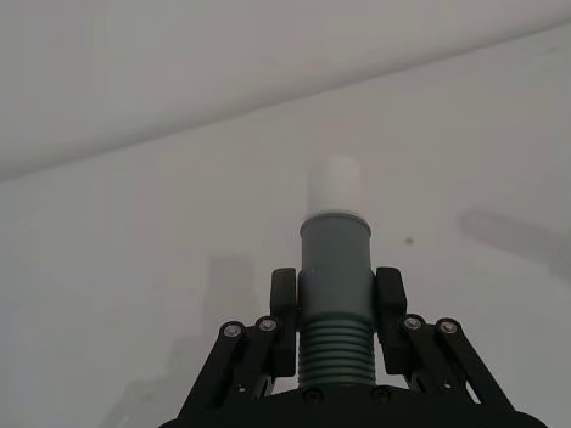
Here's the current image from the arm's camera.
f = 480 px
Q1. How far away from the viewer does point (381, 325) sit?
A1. around 14.1cm

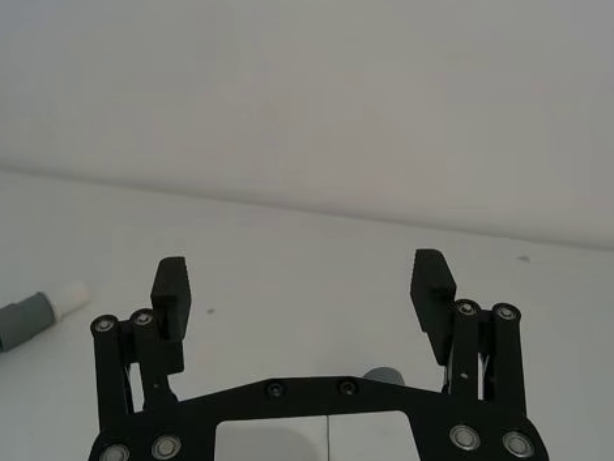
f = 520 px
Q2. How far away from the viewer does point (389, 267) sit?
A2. around 43.2cm

